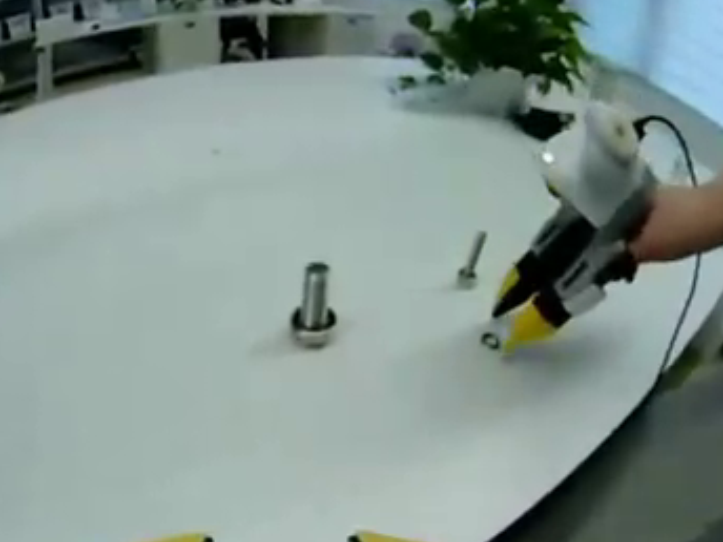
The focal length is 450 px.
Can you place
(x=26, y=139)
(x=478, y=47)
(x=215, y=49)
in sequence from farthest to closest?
(x=215, y=49) > (x=478, y=47) > (x=26, y=139)

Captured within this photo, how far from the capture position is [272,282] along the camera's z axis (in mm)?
402

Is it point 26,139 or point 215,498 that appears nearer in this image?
point 215,498

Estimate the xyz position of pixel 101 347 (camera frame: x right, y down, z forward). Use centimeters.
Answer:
(-20.8, 5.8, 31.1)

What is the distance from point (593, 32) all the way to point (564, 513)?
2.680 metres

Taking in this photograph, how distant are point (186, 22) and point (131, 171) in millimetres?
2578

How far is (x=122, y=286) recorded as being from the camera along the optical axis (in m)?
0.370

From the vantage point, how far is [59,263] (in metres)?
0.385

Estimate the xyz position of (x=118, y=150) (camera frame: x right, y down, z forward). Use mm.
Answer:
(-367, -204, 609)

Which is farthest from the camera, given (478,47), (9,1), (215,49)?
(9,1)

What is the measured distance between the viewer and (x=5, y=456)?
21.7 cm

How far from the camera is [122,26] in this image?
2287 millimetres

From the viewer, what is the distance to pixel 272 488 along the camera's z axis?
0.249m

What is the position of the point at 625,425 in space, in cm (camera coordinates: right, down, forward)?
(24.7, 12.5, 33.7)

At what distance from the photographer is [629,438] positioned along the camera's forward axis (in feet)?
1.071

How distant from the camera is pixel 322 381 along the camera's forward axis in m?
0.323

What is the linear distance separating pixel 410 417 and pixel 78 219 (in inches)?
16.89

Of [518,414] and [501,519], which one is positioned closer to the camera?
[501,519]

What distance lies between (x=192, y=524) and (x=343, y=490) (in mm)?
98

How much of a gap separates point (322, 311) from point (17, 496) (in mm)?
262

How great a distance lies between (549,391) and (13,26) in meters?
5.615

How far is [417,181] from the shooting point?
615 millimetres

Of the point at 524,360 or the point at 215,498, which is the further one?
the point at 524,360
